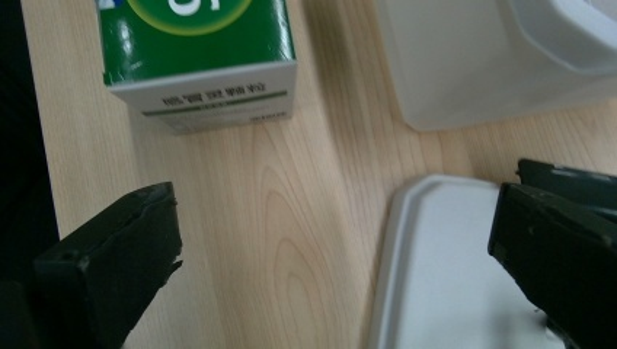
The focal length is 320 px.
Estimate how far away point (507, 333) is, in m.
0.169
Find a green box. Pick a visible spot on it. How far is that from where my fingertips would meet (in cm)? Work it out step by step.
Where the fingertips would meet: pixel (332, 198), depth ≈ 11.2 cm
Green box: pixel (195, 58), depth ≈ 12.5 cm
Forward = object depth - fingertip depth = 12.5 - 11.2 = 1.3 cm
Right of the fingertips ≈ -5.3 cm
Down from the fingertips ≈ -5.5 cm
Distance = √(forward² + right² + down²) = √(1.3² + (-5.3)² + (-5.5)²) = 7.7 cm
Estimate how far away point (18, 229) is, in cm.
27.9
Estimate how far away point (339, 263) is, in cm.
19.3
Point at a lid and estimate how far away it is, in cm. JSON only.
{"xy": [444, 268], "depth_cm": 17.0}
